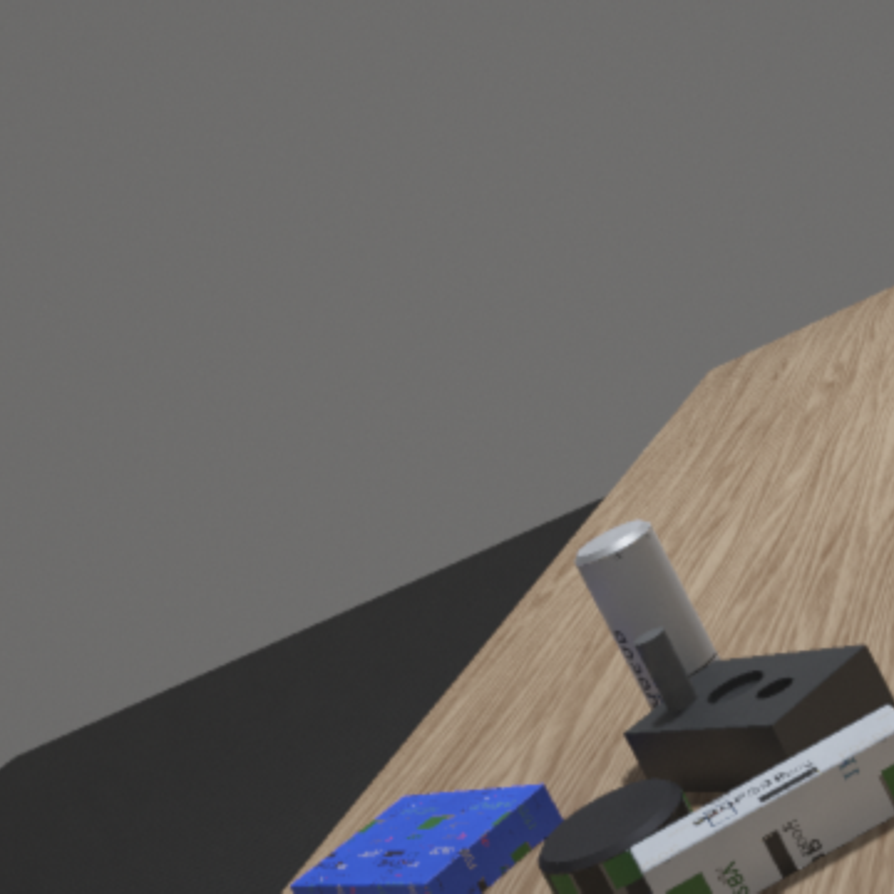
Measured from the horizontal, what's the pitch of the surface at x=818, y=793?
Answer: about 89 deg
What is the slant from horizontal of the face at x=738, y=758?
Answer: about 90 deg
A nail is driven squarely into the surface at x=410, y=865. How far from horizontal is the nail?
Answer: about 90 deg
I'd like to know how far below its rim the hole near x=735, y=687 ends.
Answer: about 6 millimetres
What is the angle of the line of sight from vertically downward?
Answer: about 84 deg
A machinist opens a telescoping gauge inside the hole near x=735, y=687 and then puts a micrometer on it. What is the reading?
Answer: about 36 millimetres
